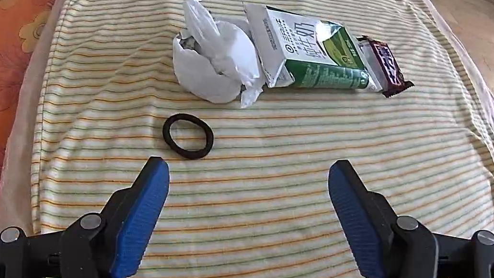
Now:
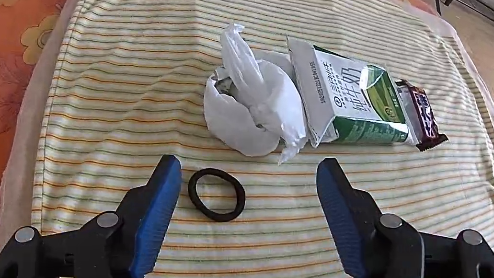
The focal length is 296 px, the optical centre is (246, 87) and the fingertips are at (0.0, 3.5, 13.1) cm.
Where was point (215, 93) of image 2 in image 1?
[179, 49]
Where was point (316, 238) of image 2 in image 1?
[283, 174]
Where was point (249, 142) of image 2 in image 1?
[212, 88]
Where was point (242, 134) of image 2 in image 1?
[206, 82]
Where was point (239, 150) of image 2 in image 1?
[207, 99]
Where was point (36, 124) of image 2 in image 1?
[35, 96]
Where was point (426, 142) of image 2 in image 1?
[392, 89]
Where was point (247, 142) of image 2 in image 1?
[210, 89]
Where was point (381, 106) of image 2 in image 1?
[337, 55]
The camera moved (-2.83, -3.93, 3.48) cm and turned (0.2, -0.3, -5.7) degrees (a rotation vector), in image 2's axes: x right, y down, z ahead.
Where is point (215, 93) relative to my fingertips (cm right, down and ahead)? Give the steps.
In image 1: (179, 49)
Lens distortion: small
Corrected for the turn = (179, 49) rotated by (-0.2, 0.3, 5.7) degrees = (185, 44)
Disparity in y = 44 - 93 = -49 px
Pixels from centre = 44 - 87 = -43 px
Depth = (focal length * move down - pixels from centre * move ahead) / disparity = (296 * (-3.93) - (-43) * 3.48) / (-49) = (-1163.28 - (-149.64)) / (-49) = -1013.64 / (-49) = 20.7 cm
Right of the camera = (x - centre x) * depth / focal length = (215 - 246) * 20.7 / 296 = -2.2 cm
Down from the camera = (y - centre y) * depth / focal length = (93 - 87) * 20.7 / 296 = 0.4 cm
Offset = (right, down, depth) - fingertips = (-2.2, 0.4, 20.7) - (0.0, 3.5, 13.1) = (-2.2, -3.1, 7.6) cm
Is that point where the fingertips would close? no
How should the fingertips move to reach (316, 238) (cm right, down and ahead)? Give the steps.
In image 1: (283, 174)
Lens distortion: too large to triangulate
Depth by eye ~ 19.6 cm
Right of the camera ~ 5.2 cm
Down from the camera ~ 11.3 cm
Offset = (right, down, depth) - fingertips = (5.2, 11.3, 19.6) - (0.0, 3.5, 13.1) = (5.2, 7.8, 6.5) cm
Is that point where the fingertips would close? no
